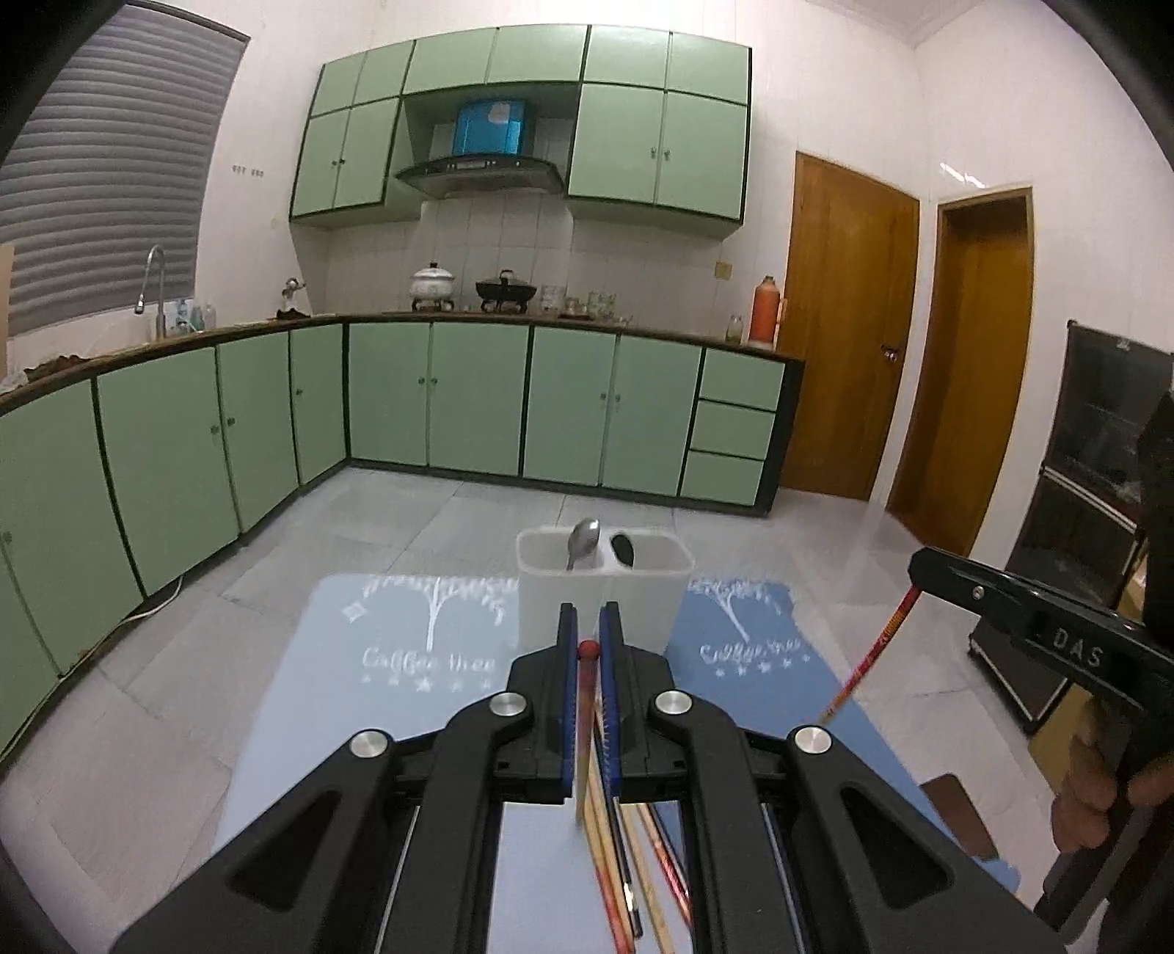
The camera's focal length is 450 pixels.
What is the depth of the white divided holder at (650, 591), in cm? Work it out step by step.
Real span ≈ 14.2 cm
Edge pixels: (519, 587), (684, 590)
Span in pixels = √((684 − 519)² + (590 − 587)²) = 165 px
Depth = focal length × real span / span in pixels = 450 × 14.2 / 165 = 38.7 cm
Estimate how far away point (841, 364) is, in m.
2.25
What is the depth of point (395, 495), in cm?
189.7
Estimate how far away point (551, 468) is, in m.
2.07
